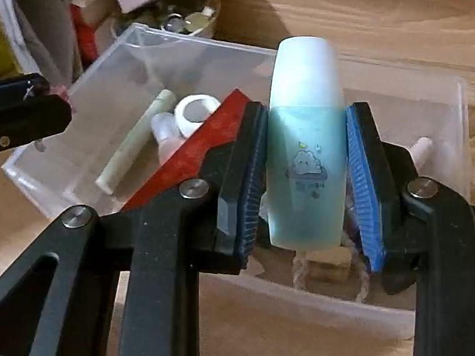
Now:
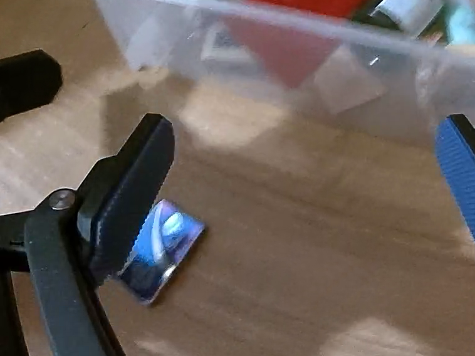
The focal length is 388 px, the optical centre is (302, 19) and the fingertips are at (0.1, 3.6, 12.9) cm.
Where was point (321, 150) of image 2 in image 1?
[207, 317]
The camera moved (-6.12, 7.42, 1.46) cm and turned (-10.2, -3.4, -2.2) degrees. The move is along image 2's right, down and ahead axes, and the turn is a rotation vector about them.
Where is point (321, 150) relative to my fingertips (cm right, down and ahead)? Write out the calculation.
In image 1: (207, 317)
Lens distortion: too large to triangulate
Depth ≈ 19.2 cm
Right of the camera ≈ 1.0 cm
Down from the camera ≈ 6.8 cm
From the fingertips = (right, down, depth) − fingertips = (1.0, 6.8, 19.2) − (0.1, 3.6, 12.9) = (0.9, 3.2, 6.3) cm
Between the fingers? no
